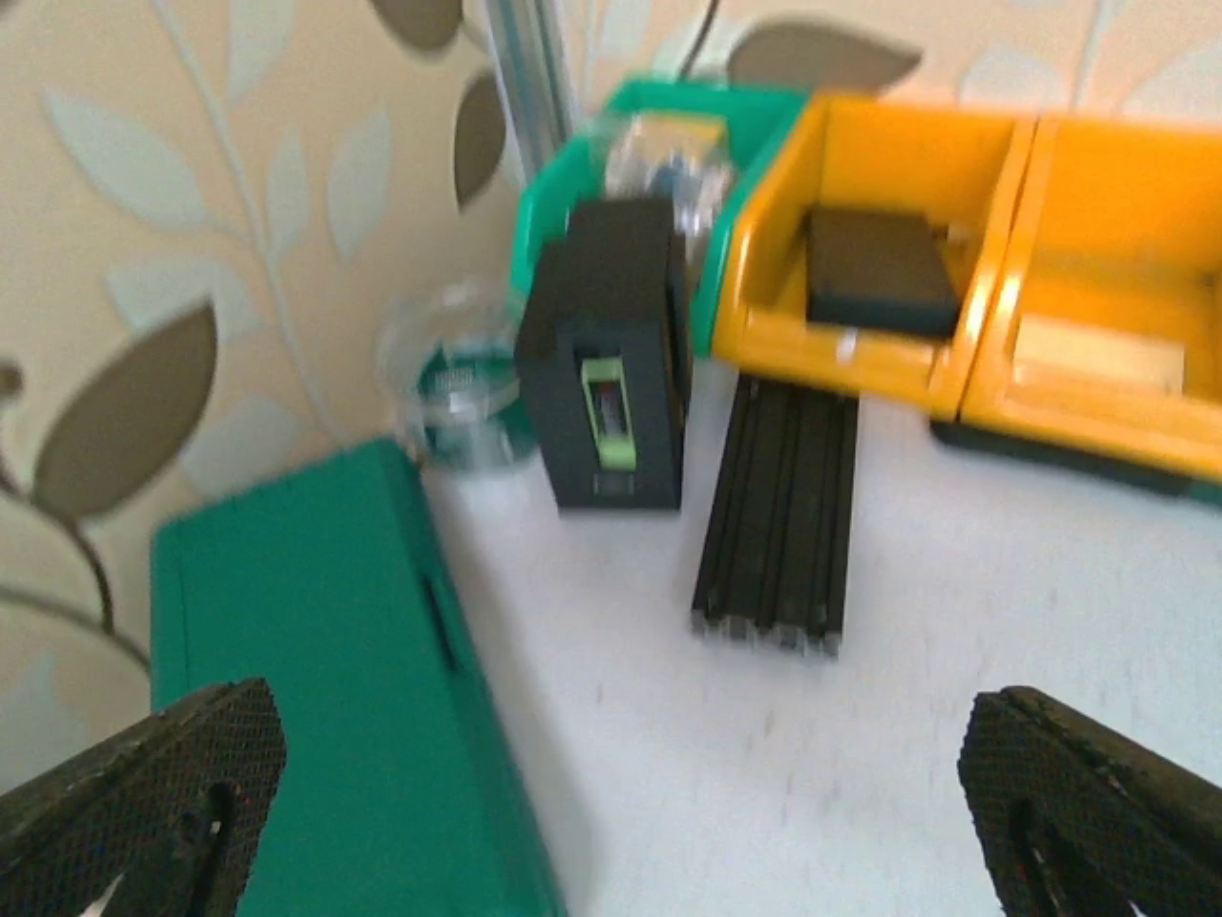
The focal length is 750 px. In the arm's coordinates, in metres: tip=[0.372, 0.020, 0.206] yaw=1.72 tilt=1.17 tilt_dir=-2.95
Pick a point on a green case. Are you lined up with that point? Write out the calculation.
Green case: at (308, 583)
Going straight down, the gripper lands: below the picture
Gap right in the picture ≈ -0.148 m
Gap up in the picture ≈ 0.125 m
Picture right, in the arm's axes = (cos(yaw), sin(yaw)) = (cos(1.72), sin(1.72)) = (-0.149, 0.989)
Picture up, in the arm's axes = (-sin(yaw), cos(yaw)) = (-0.989, -0.149)
Move = gap right × picture right + gap up × picture up = -0.148 × (-0.149, 0.989) + 0.125 × (-0.989, -0.149) = (-0.102, -0.165) m
Goal = tip + move = (0.372, 0.020) + (-0.102, -0.165) = (0.270, -0.145) m
Distance to move = √((-0.102)² + (-0.165)²) = 0.194 m
Lined up (within 0.02 m)? 0.194 ≥ 0.02, so no
